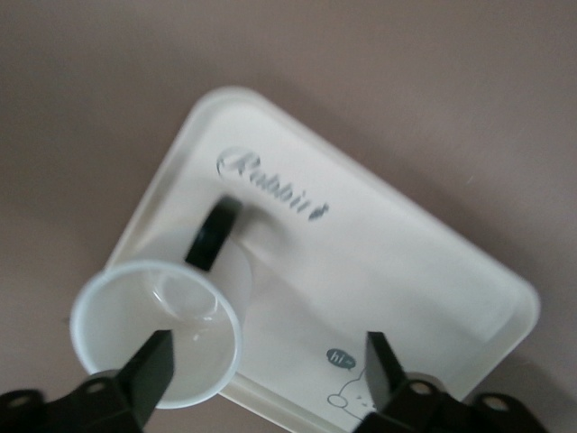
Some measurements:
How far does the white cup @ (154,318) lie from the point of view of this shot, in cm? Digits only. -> 25.9
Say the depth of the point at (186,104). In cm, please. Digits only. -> 24.1
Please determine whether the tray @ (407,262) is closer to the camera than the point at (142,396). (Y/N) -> N
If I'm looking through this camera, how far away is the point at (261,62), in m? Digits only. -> 0.233
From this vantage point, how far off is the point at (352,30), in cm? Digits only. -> 22.7
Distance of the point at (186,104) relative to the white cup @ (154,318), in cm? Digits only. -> 15.7
